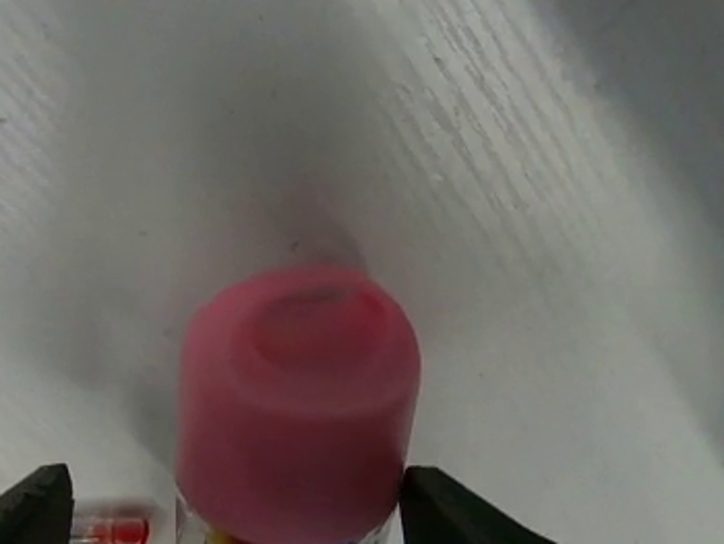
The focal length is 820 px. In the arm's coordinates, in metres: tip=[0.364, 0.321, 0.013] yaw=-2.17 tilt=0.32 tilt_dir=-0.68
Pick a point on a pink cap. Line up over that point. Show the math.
Pink cap: at (286, 542)
Spot straight below the gripper: (233, 487)
Gap right in the image ≈ 0.008 m
Gap up in the image ≈ 0.003 m
Image right, in the arm's axes = (cos(yaw), sin(yaw)) = (cos(-2.17), sin(-2.17)) = (-0.564, -0.826)
Image up, in the arm's axes = (-sin(yaw), cos(yaw)) = (0.826, -0.564)
Move = gap right · image right + gap up · image up = 0.008 · (-0.564, -0.826) + 0.003 · (0.826, -0.564) = (-0.002, -0.008) m
Target = tip + move = (0.364, 0.321) + (-0.002, -0.008) = (0.362, 0.313) m
Distance to move = √((-0.002)² + (-0.008)²) = 0.008 m
Lined up to begin with (within 0.02 m)? 0.008 < 0.02, so yes
